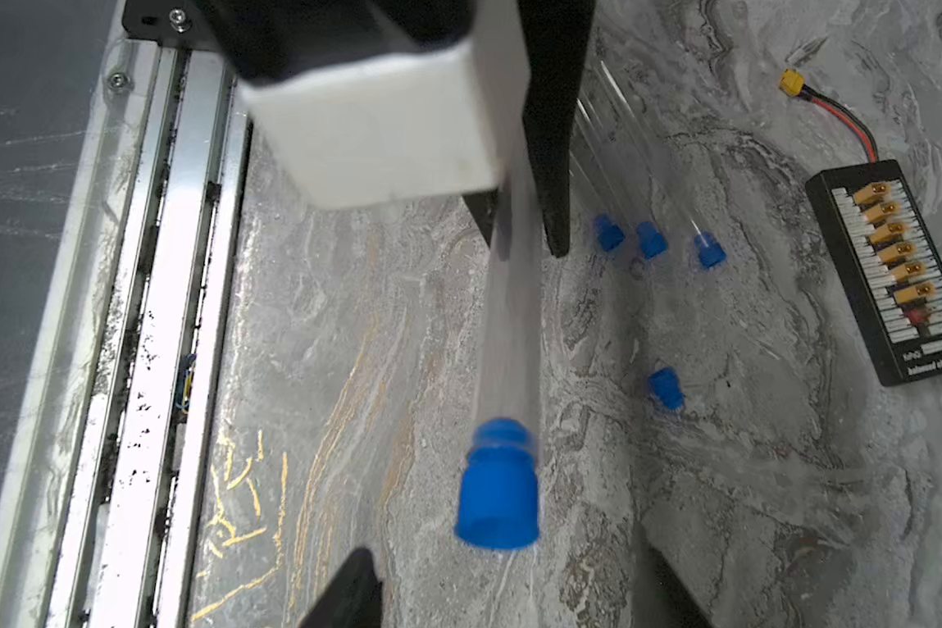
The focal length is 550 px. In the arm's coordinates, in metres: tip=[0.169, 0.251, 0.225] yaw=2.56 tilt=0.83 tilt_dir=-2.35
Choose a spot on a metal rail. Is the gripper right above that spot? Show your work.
Metal rail: pixel (158, 301)
Where the gripper would land: (429, 515)
Error right in the image ≈ -0.154 m
Error up in the image ≈ 0.102 m
Image right, in the arm's axes = (cos(yaw), sin(yaw)) = (cos(2.56), sin(2.56)) = (-0.836, 0.549)
Image up, in the arm's axes = (-sin(yaw), cos(yaw)) = (-0.549, -0.836)
Move = error right × image right + error up × image up = -0.154 × (-0.836, 0.549) + 0.102 × (-0.549, -0.836) = (0.073, -0.170) m
New position = tip + move = (0.169, 0.251) + (0.073, -0.170) = (0.242, 0.081) m
Length of the move = √(0.073² + (-0.170)²) = 0.185 m
Lined up (within 0.02 m)? 0.185 ≥ 0.02, so no
